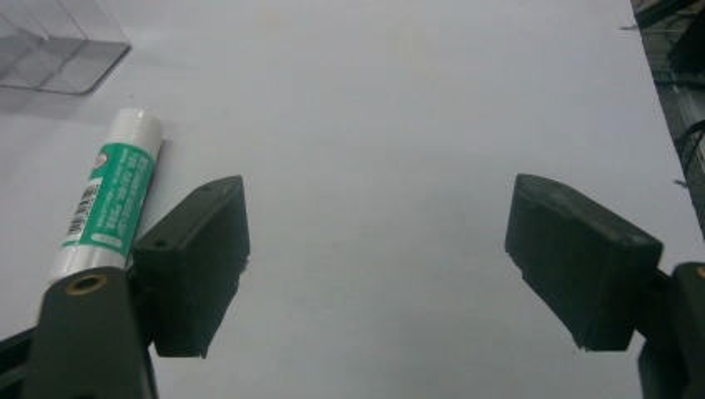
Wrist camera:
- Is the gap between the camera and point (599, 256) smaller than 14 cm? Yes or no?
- Yes
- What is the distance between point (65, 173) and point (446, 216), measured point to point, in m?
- 0.215 m
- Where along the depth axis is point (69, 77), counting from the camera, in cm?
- 25.1 cm
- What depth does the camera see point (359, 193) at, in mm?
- 181 mm
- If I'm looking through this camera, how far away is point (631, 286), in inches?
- 2.7 in
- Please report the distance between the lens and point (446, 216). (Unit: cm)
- 17.0 cm
